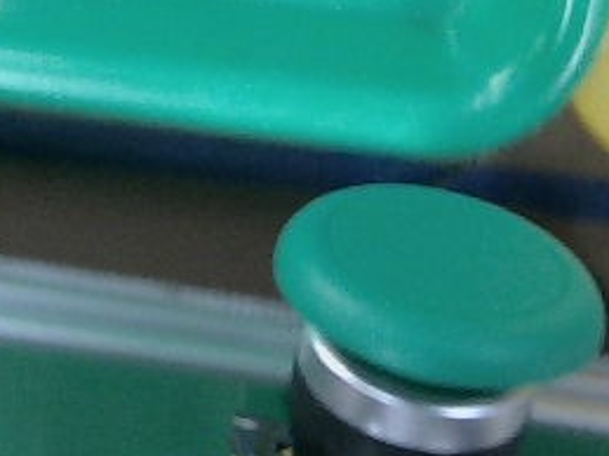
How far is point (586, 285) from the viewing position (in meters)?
0.145

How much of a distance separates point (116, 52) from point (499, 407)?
101 millimetres

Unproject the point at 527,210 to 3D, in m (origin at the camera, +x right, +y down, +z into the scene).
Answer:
(0.048, -0.004, 0.239)

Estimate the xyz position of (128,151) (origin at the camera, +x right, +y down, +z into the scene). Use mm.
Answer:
(-38, -17, 236)

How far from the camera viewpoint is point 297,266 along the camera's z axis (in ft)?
0.471

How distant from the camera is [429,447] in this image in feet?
0.454

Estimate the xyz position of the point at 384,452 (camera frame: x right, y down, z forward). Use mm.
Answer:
(10, 28, 139)

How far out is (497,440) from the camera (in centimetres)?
14.2

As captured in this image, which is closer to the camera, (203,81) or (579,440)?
(579,440)

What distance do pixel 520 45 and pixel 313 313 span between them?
0.082 metres

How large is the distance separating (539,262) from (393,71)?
6.6cm

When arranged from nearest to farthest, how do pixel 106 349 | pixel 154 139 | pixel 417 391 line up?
1. pixel 417 391
2. pixel 106 349
3. pixel 154 139

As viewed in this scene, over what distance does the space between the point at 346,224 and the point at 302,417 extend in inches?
1.05

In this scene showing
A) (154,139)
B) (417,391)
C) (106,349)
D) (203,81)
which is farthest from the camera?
(154,139)

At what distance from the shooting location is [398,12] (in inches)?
8.54

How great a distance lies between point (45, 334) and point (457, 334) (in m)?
0.071

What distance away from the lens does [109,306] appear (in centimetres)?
18.3

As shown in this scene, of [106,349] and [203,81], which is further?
[203,81]

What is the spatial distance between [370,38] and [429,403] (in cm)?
9.5

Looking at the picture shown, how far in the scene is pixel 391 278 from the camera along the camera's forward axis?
0.463 feet

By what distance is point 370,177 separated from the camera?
0.779 ft

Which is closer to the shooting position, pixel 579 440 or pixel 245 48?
pixel 579 440

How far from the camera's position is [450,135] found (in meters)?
0.200
